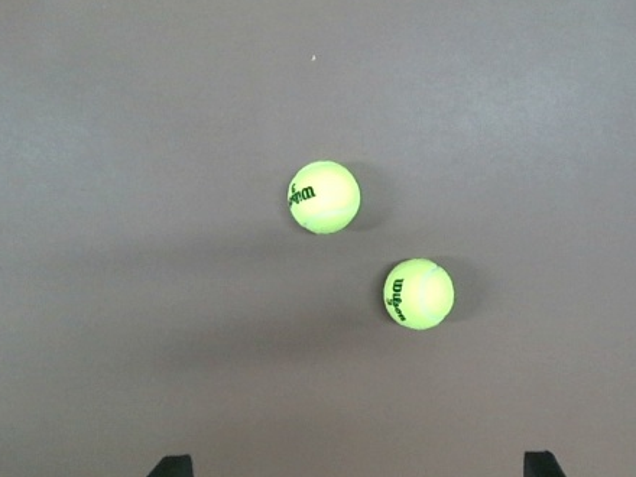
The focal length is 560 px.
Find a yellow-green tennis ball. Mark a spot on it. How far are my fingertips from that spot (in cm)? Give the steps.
Where the fingertips would meet: at (359, 463), depth ≈ 16.4 cm
Yellow-green tennis ball: at (324, 195), depth ≈ 50.2 cm
Ahead = object depth − fingertip depth = 50.2 − 16.4 = 33.8 cm
Right of the fingertips ≈ -5.3 cm
Down from the fingertips ≈ -11.7 cm
Total distance = √(ahead² + right² + down²) = √(33.8² + (-5.3)² + (-11.7)²) = 36.2 cm
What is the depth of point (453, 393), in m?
0.598
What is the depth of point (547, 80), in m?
0.541
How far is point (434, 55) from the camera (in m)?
0.540
